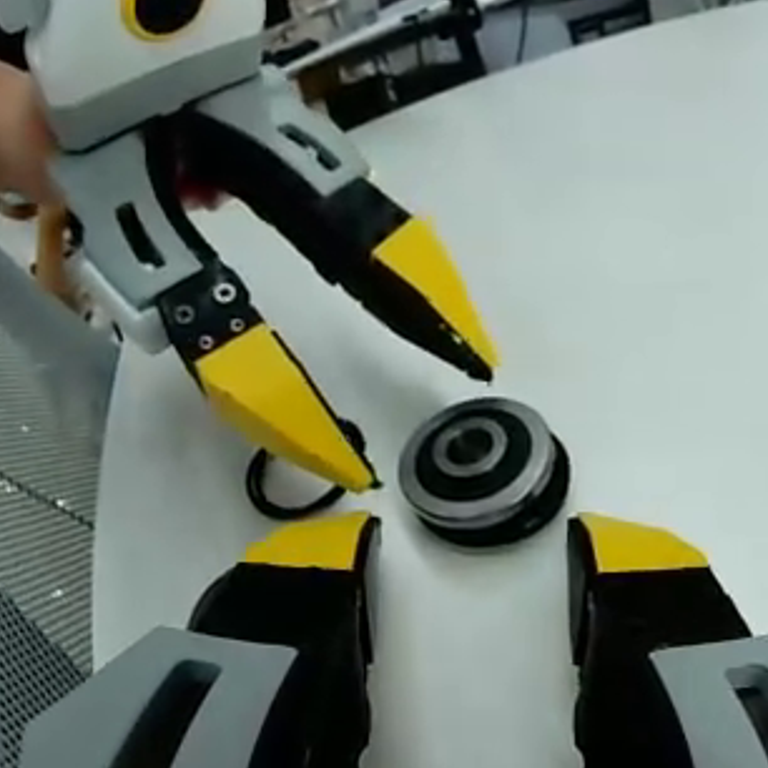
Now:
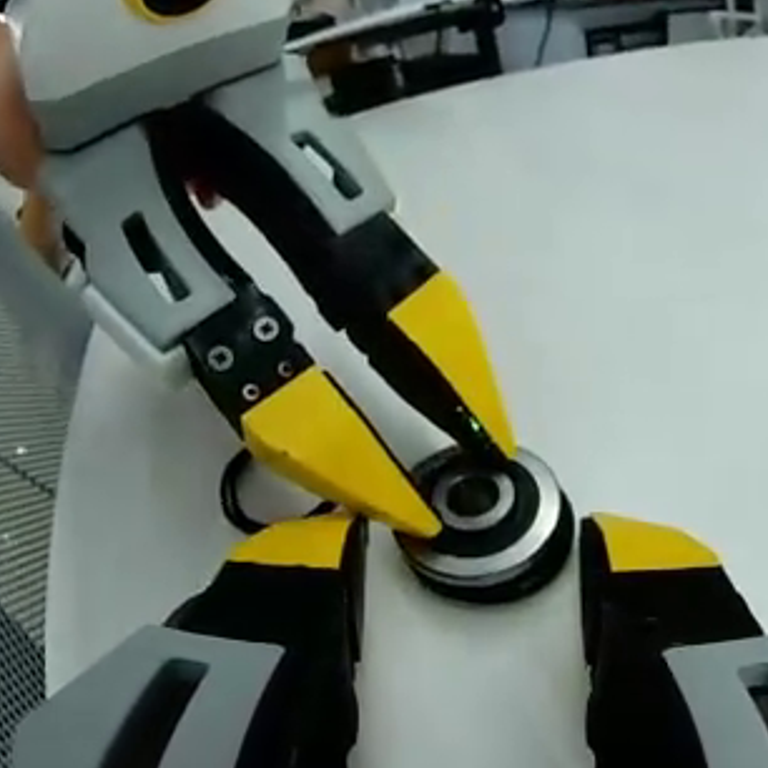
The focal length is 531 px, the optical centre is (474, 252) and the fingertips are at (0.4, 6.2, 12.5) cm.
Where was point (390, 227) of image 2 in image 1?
[368, 188]
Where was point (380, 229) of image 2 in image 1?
[359, 190]
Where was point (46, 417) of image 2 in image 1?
[83, 466]
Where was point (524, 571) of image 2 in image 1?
[516, 512]
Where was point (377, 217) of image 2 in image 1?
[356, 181]
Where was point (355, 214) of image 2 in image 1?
[336, 181]
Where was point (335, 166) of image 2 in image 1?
[317, 148]
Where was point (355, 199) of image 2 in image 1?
[336, 170]
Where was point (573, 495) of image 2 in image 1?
[566, 441]
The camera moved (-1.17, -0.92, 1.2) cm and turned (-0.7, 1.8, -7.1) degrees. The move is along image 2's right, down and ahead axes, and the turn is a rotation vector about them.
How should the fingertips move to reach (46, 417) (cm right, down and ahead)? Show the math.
Match in image 1: (83, 466)
Lens distortion: too large to triangulate
Depth by eye ≈ 19.0 cm
Right of the camera ≈ -21.2 cm
Down from the camera ≈ 8.2 cm
From the fingertips = (right, down, depth) − fingertips = (-21.2, 8.2, 19.0) − (0.4, 6.2, 12.5) = (-21.6, 2.0, 6.5) cm
Between the fingers? no
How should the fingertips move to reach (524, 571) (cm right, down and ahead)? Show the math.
Match in image 1: (516, 512)
Lens distortion: too large to triangulate
Depth by eye ≈ 10.4 cm
Right of the camera ≈ 1.1 cm
Down from the camera ≈ 7.2 cm
From the fingertips = (right, down, depth) − fingertips = (1.1, 7.2, 10.4) − (0.4, 6.2, 12.5) = (0.7, 1.0, -2.1) cm
Between the fingers? maybe
